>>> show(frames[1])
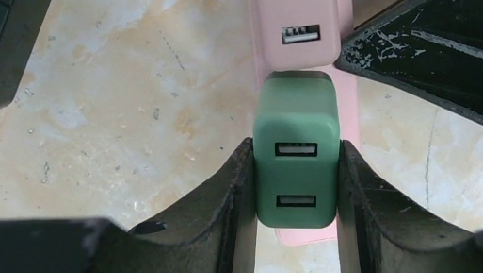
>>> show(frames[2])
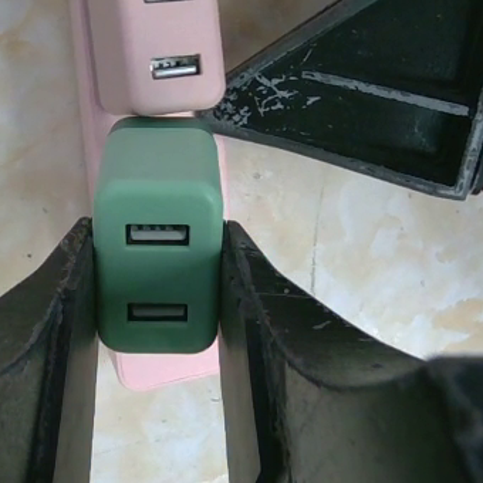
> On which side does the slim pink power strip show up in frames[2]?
Left
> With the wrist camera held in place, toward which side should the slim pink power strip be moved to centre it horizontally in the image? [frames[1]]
Left
